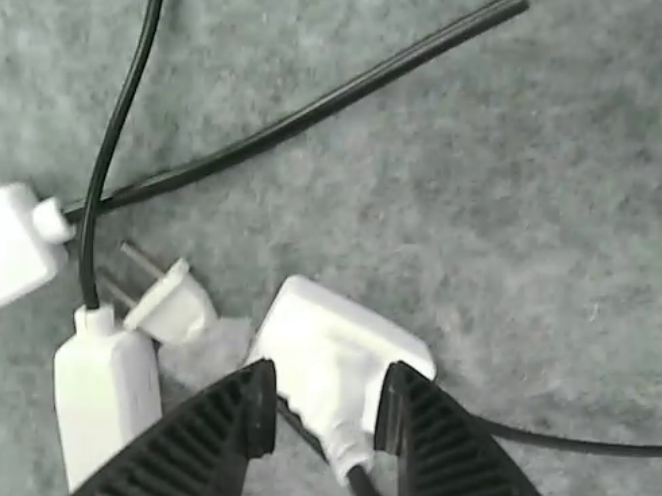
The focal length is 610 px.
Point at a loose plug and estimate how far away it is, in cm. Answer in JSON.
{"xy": [167, 299], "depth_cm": 17.4}
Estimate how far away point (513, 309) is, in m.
0.181
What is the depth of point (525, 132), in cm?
16.5
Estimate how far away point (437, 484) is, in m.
0.094
